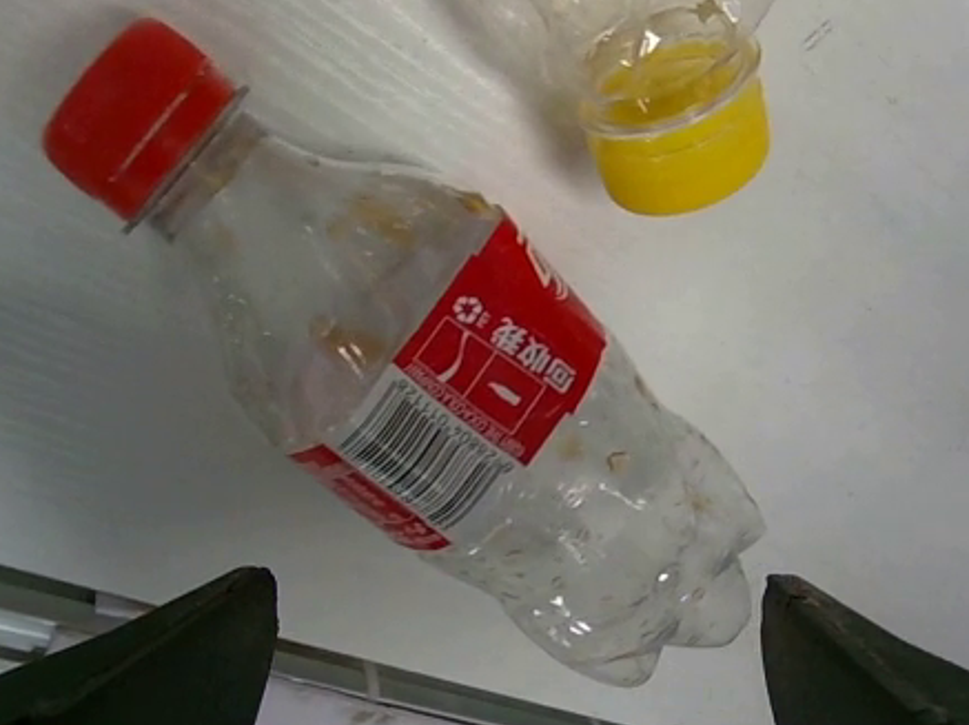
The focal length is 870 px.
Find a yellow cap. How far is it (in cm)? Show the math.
Pixel: (677, 131)
Edges: (589, 141), (765, 116)
Size in the image = √((765 - 589)² + (141 - 116)²) = 178 px
Real size ≈ 3.0 cm
Distance from the camera = focal length × real size / size in the image = 870 × 3.0 / 178 = 14.7 cm
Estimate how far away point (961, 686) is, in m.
0.091
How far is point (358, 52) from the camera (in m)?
0.159
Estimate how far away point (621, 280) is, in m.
0.202
